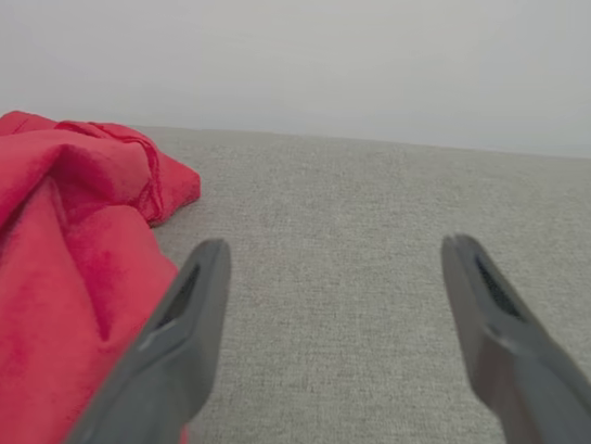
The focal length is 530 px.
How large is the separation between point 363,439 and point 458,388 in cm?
5.0

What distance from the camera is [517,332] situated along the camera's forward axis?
77 mm

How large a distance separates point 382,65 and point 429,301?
12.41 inches

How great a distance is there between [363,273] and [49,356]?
0.169 m

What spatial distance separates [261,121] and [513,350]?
0.517m

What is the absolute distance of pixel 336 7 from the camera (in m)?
0.492

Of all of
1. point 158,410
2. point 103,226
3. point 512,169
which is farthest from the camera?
point 512,169

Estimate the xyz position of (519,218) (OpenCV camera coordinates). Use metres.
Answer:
(0.151, -0.002, 0.350)

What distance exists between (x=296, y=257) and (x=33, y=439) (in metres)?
0.167

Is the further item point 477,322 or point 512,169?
point 512,169

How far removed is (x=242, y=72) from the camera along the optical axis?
53.7 centimetres

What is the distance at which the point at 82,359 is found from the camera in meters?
0.176

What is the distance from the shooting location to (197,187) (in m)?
0.353

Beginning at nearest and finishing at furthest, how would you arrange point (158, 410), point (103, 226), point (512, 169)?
point (158, 410) → point (103, 226) → point (512, 169)

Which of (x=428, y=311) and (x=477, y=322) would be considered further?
(x=428, y=311)

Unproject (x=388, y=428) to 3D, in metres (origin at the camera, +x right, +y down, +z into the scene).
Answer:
(0.039, 0.086, 0.228)

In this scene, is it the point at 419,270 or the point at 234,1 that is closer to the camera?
the point at 419,270

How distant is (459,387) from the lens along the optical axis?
0.244 m

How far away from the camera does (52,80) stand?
1.827 feet

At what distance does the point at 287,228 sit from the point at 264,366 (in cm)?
10.4

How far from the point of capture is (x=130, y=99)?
0.562 metres

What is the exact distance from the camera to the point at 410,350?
0.259 metres

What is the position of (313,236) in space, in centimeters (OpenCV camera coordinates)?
(1.1, 0.8, 32.9)
